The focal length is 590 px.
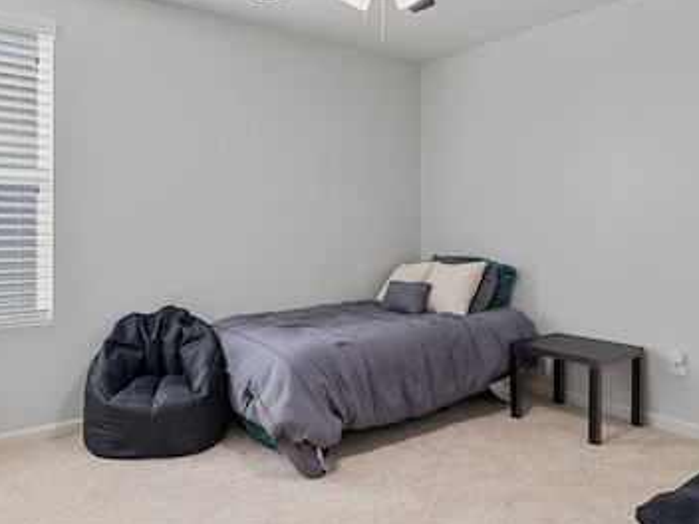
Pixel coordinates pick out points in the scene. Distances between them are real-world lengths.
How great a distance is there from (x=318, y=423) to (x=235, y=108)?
213 centimetres

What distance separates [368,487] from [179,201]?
6.59ft

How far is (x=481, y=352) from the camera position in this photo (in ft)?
12.2

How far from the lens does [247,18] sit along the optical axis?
3.80 meters

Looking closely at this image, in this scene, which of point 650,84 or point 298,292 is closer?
point 650,84

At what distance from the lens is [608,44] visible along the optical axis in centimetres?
368

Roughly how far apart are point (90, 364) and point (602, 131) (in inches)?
133

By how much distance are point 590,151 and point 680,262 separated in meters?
0.85

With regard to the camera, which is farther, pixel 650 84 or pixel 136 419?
pixel 650 84

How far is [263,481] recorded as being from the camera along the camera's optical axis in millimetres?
2804

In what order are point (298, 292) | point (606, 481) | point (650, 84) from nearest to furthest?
point (606, 481)
point (650, 84)
point (298, 292)

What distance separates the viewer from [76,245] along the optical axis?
3258 millimetres

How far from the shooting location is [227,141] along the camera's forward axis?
3.83 metres

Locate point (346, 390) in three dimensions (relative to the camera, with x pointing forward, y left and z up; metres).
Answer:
(3.09, 0.02, -0.65)

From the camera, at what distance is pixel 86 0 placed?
3.20 m

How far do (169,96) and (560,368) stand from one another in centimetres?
305

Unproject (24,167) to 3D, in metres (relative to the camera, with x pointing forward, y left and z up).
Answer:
(3.07, 1.76, 0.51)

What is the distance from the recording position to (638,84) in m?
3.57

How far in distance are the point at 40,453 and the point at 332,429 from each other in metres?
1.53

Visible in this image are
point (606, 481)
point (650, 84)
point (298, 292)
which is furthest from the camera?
point (298, 292)

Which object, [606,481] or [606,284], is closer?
[606,481]

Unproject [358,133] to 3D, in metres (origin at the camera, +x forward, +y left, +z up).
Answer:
(4.56, -0.06, 1.00)

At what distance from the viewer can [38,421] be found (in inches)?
126
